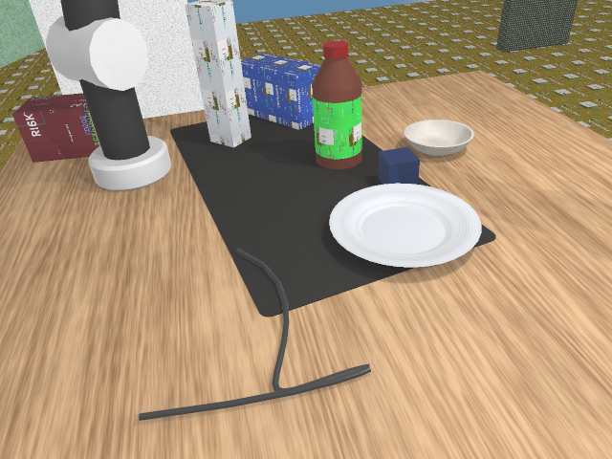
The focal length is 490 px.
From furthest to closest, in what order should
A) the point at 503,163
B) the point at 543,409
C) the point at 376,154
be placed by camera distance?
the point at 376,154 > the point at 503,163 > the point at 543,409

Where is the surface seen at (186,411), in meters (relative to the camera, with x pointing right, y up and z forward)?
(-0.083, -0.127, 0.340)

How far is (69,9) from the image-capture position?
52.1 centimetres

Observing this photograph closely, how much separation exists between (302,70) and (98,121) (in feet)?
0.968

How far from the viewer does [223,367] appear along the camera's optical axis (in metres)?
0.376

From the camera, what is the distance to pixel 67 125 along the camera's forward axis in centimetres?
68.1

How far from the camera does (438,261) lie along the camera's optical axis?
441mm

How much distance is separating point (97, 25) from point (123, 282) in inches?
10.93

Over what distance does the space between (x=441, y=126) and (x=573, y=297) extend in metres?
0.336

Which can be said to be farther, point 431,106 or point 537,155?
point 431,106

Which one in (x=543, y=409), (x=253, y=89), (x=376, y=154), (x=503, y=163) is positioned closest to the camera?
(x=543, y=409)

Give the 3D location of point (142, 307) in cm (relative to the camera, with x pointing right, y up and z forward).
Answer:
(-14.7, -7.0, 43.8)

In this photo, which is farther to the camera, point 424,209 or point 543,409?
point 424,209

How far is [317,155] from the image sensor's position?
63.5 cm

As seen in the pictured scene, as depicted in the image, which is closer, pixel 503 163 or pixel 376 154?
pixel 503 163

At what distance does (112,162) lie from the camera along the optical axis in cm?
61.0

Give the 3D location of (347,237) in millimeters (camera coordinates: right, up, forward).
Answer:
(41, -8, 483)

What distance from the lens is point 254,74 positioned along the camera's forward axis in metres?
0.749

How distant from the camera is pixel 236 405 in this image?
343mm

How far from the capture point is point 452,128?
0.672 meters

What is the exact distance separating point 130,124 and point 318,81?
0.774 ft

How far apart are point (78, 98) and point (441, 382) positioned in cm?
62.3

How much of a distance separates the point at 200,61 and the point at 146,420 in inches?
18.70
